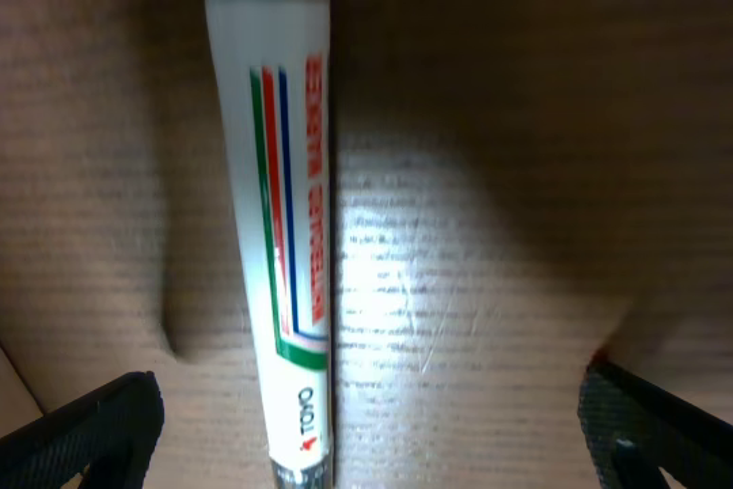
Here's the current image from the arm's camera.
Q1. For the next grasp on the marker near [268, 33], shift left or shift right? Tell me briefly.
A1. Easy: left.

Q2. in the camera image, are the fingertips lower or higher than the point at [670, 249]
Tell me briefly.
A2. The fingertips are lower in the camera image.

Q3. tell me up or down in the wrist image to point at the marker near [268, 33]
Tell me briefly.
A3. Needs to go up.

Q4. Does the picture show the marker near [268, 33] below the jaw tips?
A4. No.

